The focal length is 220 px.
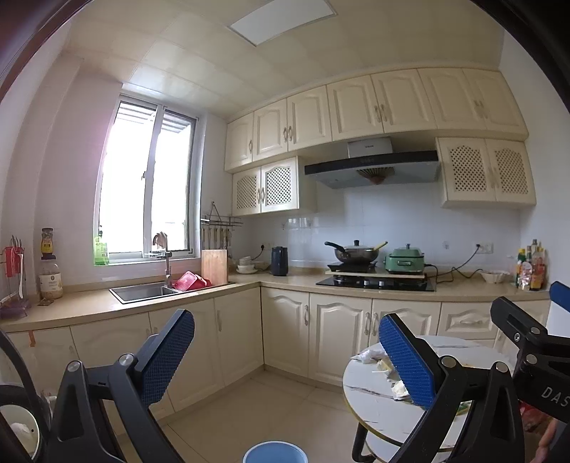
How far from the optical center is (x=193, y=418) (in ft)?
3.292

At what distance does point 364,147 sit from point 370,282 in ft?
2.936

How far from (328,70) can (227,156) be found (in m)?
1.284

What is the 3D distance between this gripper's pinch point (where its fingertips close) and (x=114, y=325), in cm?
104.7

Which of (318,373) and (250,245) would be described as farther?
(250,245)

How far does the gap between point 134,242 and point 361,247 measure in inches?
67.72

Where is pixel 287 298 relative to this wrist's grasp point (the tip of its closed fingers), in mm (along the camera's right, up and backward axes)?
(24, -312, -1413)

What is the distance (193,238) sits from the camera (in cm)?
193.0

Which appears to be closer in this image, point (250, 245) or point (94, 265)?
point (94, 265)

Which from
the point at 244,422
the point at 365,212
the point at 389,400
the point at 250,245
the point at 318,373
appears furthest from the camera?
the point at 250,245

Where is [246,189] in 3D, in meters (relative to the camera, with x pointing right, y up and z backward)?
(-0.362, 0.567, -2.111)

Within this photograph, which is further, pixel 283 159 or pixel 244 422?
pixel 283 159

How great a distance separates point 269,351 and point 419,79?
2336mm

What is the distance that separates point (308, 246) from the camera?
2.102 m

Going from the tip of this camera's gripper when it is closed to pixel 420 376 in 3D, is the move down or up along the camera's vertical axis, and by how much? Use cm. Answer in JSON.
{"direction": "down", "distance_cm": 2.4}

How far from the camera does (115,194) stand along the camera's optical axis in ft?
4.537

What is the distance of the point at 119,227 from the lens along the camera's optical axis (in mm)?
1421

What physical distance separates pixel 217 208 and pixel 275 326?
118.9 centimetres

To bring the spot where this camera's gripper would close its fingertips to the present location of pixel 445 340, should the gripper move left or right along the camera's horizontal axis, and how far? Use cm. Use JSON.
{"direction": "right", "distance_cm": 62.1}

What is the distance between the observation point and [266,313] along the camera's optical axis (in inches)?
65.37

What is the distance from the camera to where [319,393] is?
1.323 metres

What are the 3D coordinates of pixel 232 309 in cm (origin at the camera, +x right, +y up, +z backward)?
(-34.4, -40.3, -142.9)

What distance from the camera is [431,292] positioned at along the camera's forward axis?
1064mm

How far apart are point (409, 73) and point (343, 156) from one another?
89.7cm

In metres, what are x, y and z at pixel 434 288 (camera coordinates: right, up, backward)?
(0.898, -0.240, -1.127)

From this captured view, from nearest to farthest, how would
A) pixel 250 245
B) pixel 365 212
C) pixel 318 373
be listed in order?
pixel 318 373 < pixel 365 212 < pixel 250 245

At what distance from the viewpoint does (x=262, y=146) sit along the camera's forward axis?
183.9 centimetres
